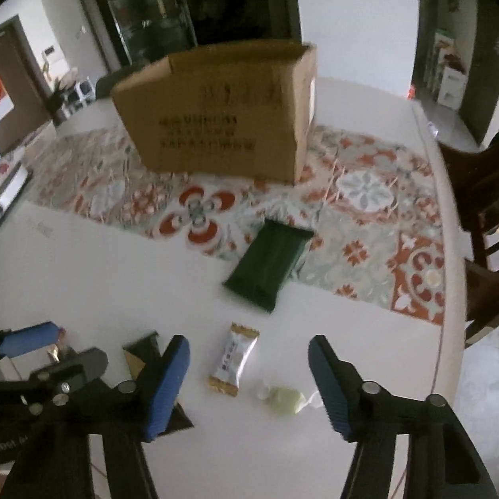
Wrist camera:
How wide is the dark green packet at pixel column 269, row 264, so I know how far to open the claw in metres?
roughly 0.048 m
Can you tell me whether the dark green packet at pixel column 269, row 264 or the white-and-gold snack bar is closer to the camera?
the white-and-gold snack bar
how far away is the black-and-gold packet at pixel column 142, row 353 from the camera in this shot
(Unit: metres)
roughly 0.195 m
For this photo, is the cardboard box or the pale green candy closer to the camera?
the pale green candy
